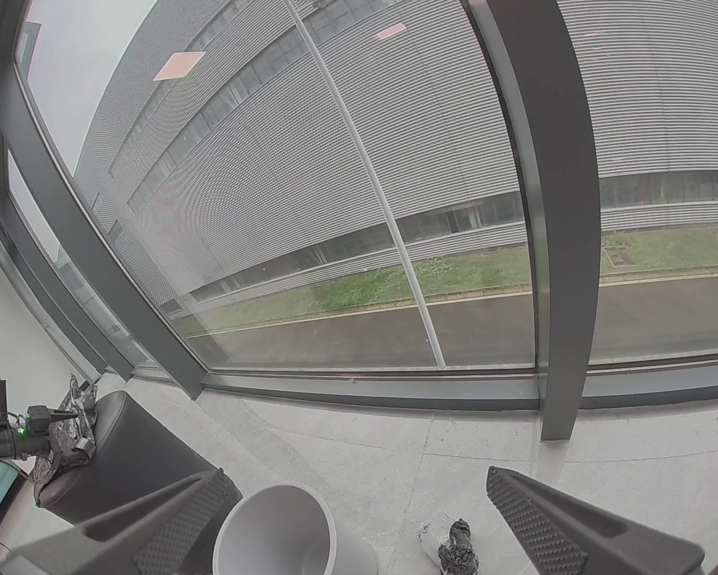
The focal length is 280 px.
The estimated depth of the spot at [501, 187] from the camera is 42.6 centimetres.
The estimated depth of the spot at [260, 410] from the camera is 93.8 centimetres.
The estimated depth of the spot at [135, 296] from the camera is 103.7 centimetres.
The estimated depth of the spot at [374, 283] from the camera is 62.8 centimetres.
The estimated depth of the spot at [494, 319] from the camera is 56.0 centimetres.
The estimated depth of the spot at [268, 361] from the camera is 99.1 centimetres.
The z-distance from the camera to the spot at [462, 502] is 43.8 centimetres.
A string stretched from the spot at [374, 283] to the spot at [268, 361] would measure 59.1 centimetres.
